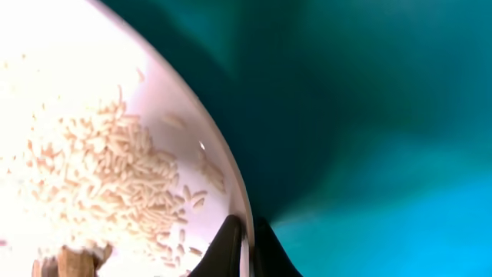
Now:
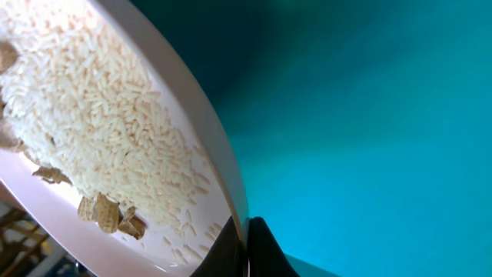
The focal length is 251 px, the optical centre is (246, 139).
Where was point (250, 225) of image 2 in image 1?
on the gripper
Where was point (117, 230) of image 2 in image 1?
out of view
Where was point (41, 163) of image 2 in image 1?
out of view
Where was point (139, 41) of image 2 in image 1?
moved
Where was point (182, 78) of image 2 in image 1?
moved
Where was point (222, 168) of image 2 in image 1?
moved
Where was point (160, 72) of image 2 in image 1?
moved
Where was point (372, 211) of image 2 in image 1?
out of view
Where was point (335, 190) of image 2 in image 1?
out of view
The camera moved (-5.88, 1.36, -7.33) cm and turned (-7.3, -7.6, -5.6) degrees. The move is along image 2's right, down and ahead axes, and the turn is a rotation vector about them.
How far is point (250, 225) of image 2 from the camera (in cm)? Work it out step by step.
In image 1: it moves with the camera, so can't triangulate
Depth ≈ 8.6 cm
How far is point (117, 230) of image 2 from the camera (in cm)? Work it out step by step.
In image 1: out of view, so can't triangulate
Depth ≈ 14.5 cm
